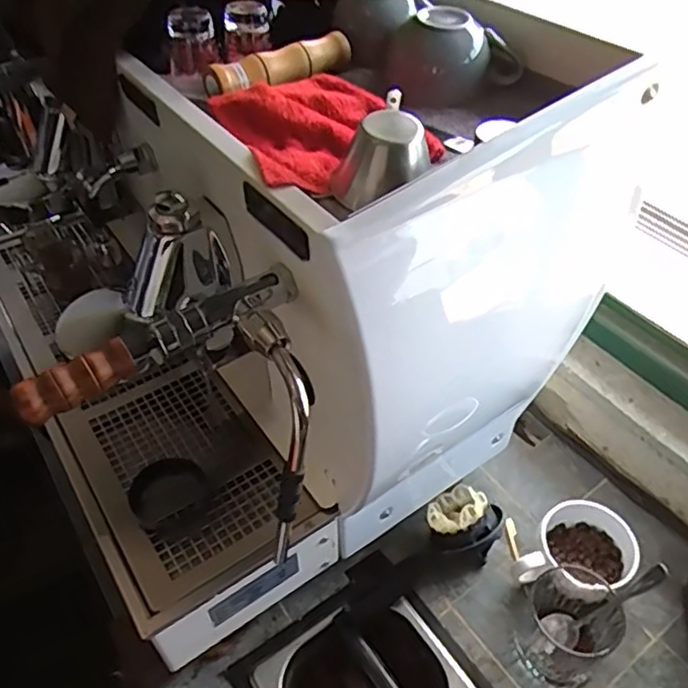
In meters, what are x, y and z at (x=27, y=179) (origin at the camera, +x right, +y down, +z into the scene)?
(-0.340, -0.176, 0.656)

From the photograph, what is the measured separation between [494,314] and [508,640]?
357 millimetres

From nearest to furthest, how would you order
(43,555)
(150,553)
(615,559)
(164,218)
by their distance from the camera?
(164,218), (150,553), (615,559), (43,555)

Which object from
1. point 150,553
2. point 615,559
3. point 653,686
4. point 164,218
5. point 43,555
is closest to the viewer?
point 164,218

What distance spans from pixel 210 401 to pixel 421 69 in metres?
0.383

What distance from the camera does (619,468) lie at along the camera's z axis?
0.782m

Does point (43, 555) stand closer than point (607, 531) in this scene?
No

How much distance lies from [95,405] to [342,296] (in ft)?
1.260

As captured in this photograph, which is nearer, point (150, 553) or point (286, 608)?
point (150, 553)

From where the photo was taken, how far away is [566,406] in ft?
2.691

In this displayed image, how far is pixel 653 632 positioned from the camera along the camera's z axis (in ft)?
2.102

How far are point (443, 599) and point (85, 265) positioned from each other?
0.578 metres

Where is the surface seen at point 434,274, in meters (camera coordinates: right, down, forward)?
(0.072, -0.055, 0.486)

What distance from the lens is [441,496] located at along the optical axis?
70.2 cm

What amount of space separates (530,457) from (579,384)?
11.5 centimetres

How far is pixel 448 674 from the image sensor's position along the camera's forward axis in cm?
60.7

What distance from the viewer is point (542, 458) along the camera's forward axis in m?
0.803

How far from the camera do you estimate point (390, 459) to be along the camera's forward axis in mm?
518

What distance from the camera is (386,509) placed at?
62.4cm

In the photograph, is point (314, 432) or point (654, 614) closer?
point (314, 432)

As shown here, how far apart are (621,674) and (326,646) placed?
0.298 meters

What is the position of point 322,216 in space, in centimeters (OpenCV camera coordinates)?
(-1.5, -8.5, 40.6)

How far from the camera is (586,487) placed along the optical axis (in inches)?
30.24
